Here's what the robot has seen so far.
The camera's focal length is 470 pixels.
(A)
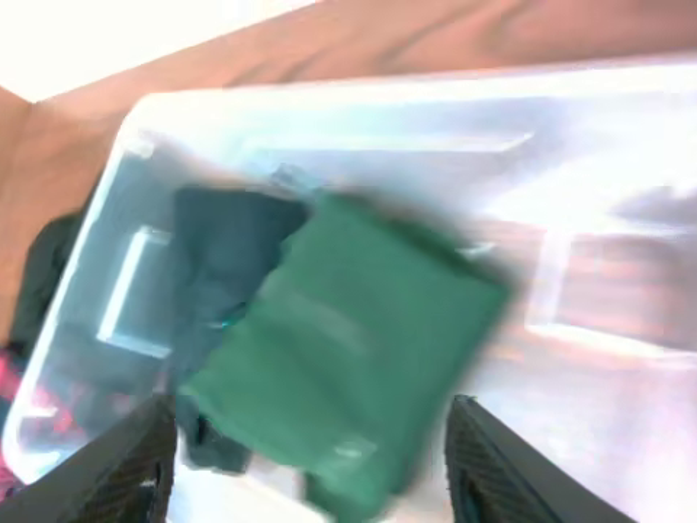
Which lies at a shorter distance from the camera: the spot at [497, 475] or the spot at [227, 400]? the spot at [497, 475]
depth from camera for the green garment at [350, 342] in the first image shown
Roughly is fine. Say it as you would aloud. twenty-nine centimetres
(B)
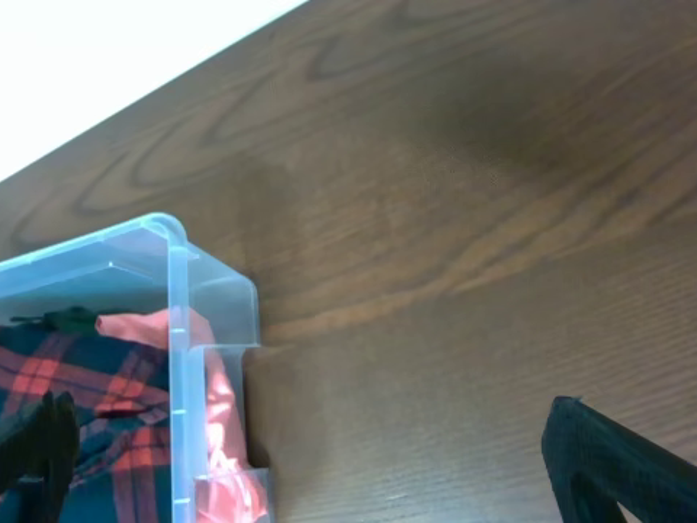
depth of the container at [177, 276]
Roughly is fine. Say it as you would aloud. thirty-two centimetres
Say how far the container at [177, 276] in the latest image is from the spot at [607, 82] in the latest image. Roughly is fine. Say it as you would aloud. thirty-six centimetres
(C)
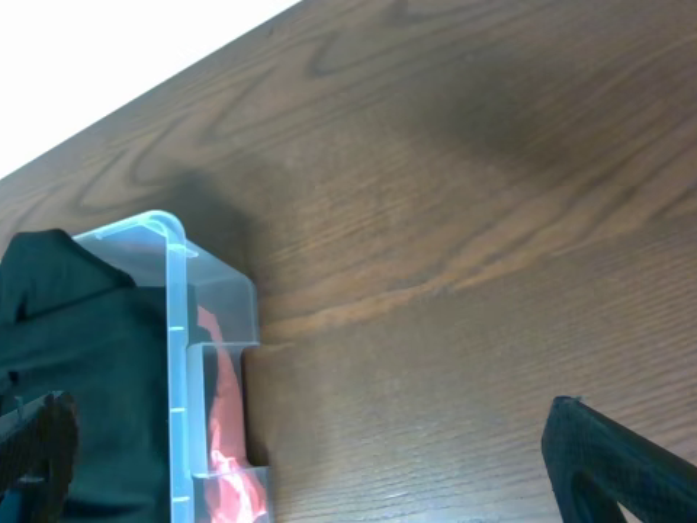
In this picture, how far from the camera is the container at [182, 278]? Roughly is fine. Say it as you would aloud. thirty-one centimetres
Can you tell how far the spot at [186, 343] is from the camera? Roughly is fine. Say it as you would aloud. thirty centimetres
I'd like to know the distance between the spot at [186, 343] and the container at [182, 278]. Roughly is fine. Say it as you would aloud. five centimetres
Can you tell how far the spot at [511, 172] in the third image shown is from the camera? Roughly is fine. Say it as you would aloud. thirty-eight centimetres
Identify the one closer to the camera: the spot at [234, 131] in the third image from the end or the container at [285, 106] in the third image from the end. the container at [285, 106] in the third image from the end
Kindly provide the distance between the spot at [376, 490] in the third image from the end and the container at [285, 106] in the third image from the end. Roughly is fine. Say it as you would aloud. twenty-three centimetres
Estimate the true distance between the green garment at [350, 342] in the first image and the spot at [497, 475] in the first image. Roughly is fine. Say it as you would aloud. twenty-two centimetres
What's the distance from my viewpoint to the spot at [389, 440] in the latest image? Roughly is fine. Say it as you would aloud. thirty-seven centimetres
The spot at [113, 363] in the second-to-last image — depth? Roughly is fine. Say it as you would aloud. thirty-eight centimetres
